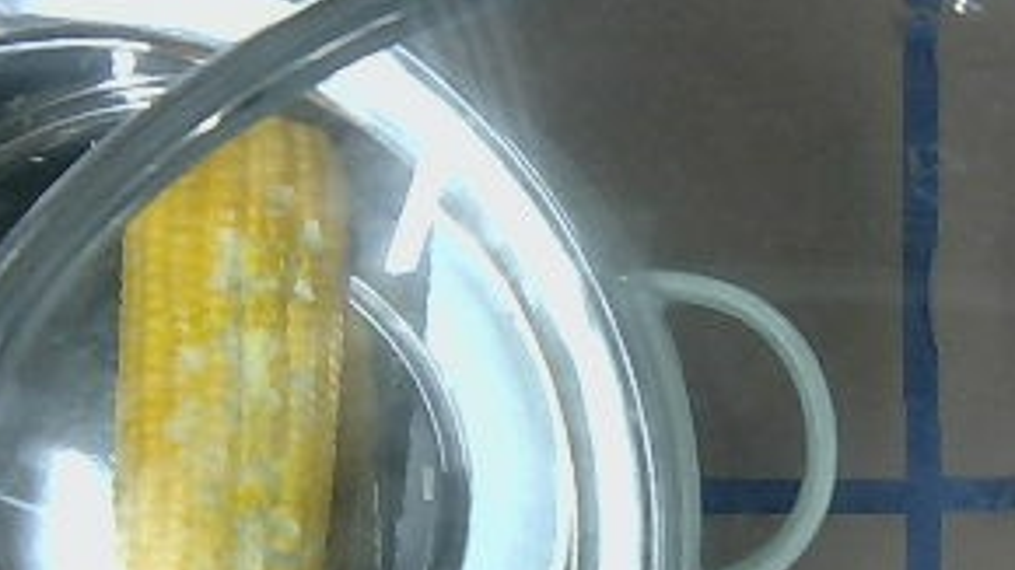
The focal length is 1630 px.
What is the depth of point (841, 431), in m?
0.454
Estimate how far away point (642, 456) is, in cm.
32.5
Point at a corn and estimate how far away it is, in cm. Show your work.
Location: (239, 253)
Endpoints: (116, 496), (329, 505)
Apparent span = √((329 - 116)² + (505 - 496)²) = 213 px
Physical span ≈ 4.6 cm
Distance = focal length × physical span / apparent span = 1630 × 4.6 / 213 = 35.2 cm
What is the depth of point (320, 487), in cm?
37.5
